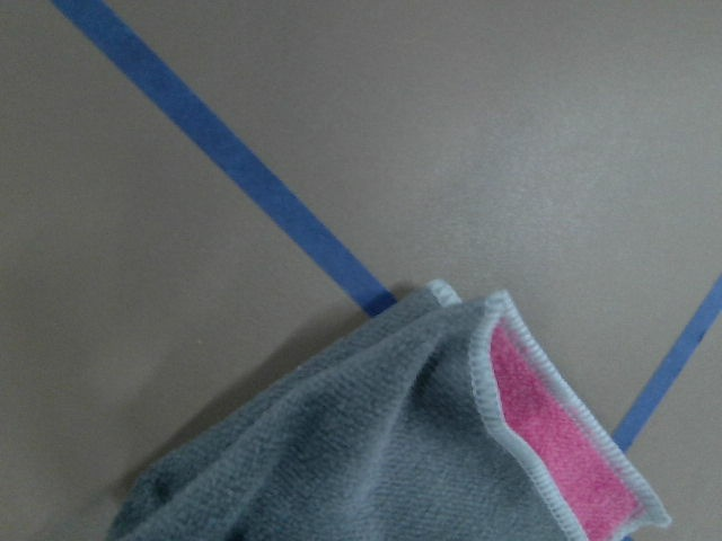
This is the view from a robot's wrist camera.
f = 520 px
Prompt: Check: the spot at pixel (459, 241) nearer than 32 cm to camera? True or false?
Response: true

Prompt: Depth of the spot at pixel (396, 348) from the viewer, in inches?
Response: 6.2 in

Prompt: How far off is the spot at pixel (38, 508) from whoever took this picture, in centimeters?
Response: 14.1 cm

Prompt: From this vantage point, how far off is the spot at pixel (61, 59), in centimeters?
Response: 14.0 cm

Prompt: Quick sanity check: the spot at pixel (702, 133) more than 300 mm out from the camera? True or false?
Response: false

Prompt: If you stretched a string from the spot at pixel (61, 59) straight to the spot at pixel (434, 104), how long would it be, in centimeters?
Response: 11.0 cm

